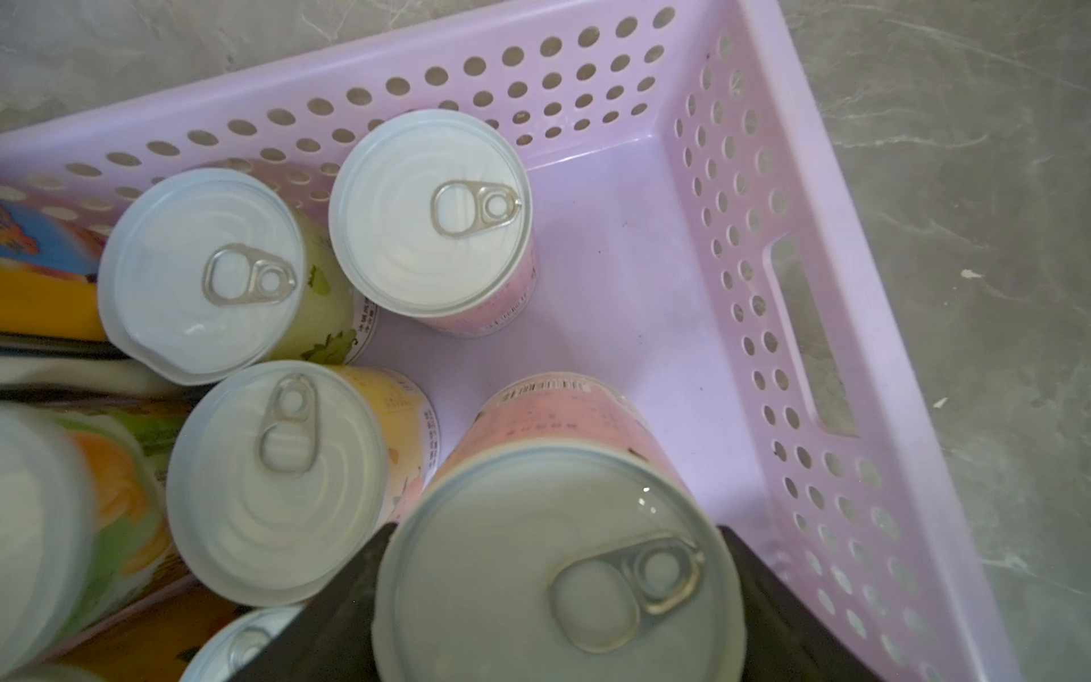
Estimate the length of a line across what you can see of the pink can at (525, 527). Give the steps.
Real span ≈ 5.8 cm
Opposite edges: (398, 527), (715, 527)
Span in the image = 715 - 398 = 317 px
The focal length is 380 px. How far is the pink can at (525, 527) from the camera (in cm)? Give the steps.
Distance from the camera = focal length × real span / span in the image = 380 × 5.8 / 317 = 7.0 cm
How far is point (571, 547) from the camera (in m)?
0.07
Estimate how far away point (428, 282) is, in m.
0.14
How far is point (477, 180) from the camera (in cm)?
14.3
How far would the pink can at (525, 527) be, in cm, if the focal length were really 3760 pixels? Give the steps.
Distance from the camera = focal length × real span / span in the image = 3760 × 5.8 / 317 = 68.8 cm
